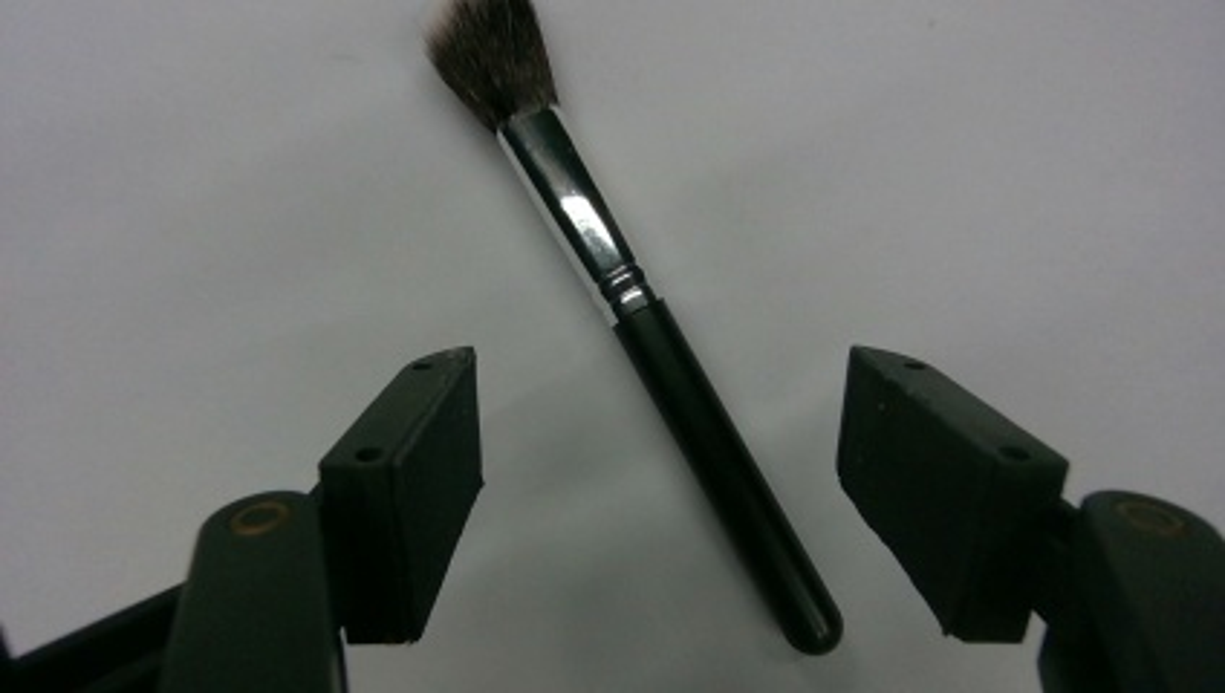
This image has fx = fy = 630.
Prompt: In the real world, how wide is the black handle @ (772, 555) in inches?
Response: 0.4

Prompt: width of the silver ferrule @ (533, 137) in inches?
Response: 0.4

Prompt: Need to know how long the silver ferrule @ (533, 137) is before moving on. Answer in inches.
Response: 1.8

Prompt: The black handle @ (772, 555) — real length in inches?
Response: 3.0

